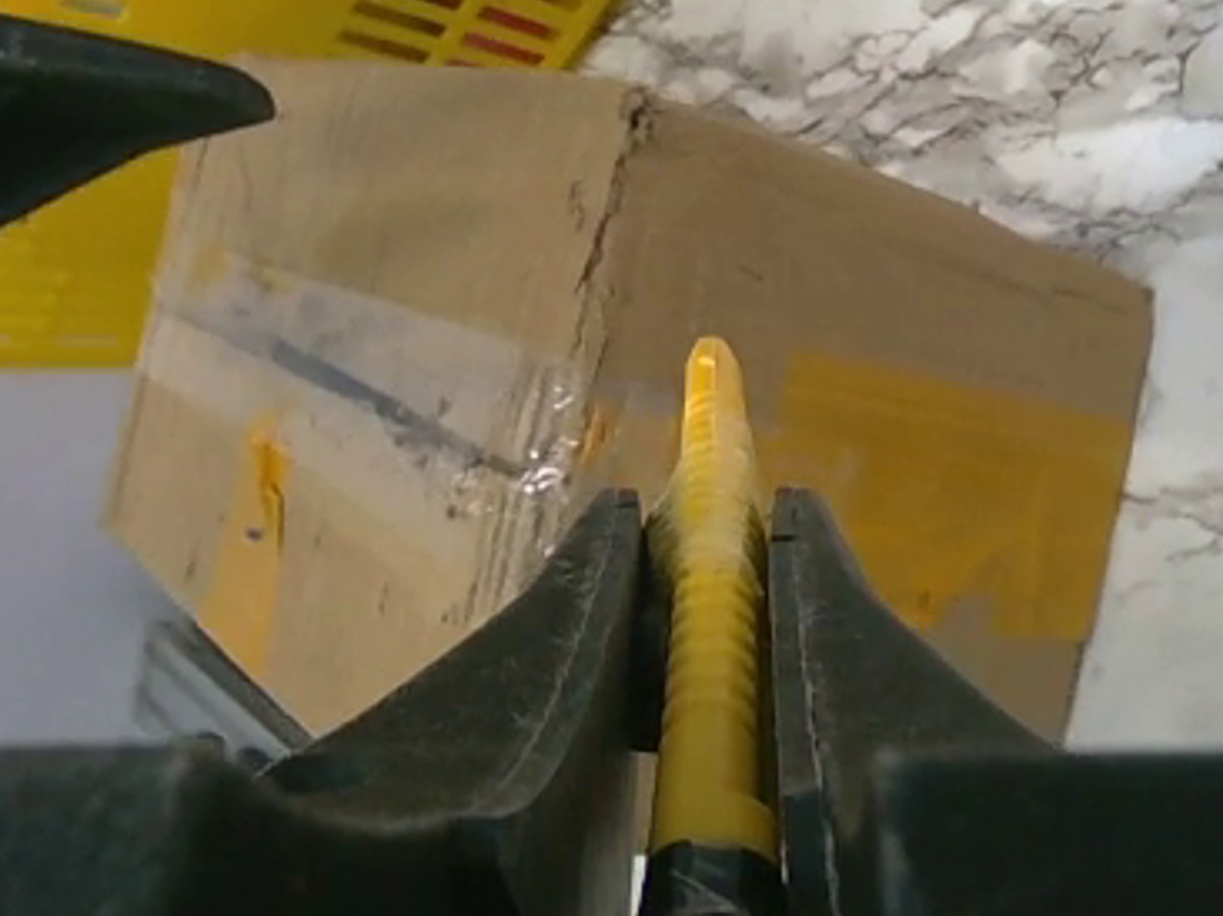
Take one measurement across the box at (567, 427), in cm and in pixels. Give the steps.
Actual size ≈ 29.4 cm
Edge pixels: (146, 341), (1108, 539)
Apparent size = √((1108 − 146)² + (539 − 341)²) = 982 px
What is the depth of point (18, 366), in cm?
58.6
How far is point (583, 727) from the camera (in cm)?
8.3
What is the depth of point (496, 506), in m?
0.246
